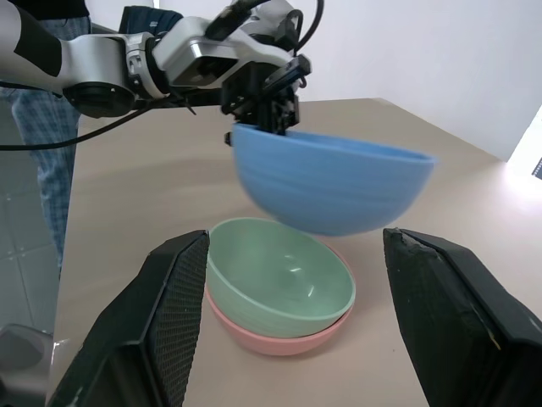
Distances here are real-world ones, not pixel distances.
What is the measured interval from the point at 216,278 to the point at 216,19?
0.679ft

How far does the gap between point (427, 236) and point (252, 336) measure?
0.625 ft

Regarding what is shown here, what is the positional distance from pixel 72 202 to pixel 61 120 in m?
0.519

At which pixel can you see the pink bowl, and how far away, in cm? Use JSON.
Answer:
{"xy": [281, 347], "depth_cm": 24.6}

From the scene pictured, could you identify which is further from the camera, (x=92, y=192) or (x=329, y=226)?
(x=92, y=192)

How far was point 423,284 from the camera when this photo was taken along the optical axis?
0.243 feet

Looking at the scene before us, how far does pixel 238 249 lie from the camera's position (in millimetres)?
323

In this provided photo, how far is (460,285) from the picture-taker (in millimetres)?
66

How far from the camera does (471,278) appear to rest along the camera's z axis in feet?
0.215

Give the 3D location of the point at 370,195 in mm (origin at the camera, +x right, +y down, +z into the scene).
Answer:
(64, -5, 206)

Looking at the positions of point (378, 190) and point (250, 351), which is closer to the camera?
point (378, 190)

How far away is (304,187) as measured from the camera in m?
0.209

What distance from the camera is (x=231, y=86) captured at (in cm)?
31.5

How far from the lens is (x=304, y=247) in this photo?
0.335 meters

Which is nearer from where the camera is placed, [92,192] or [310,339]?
[310,339]

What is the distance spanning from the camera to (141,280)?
0.070 metres

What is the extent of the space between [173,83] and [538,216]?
583 mm

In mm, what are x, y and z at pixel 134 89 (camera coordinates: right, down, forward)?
(-139, -119, 348)
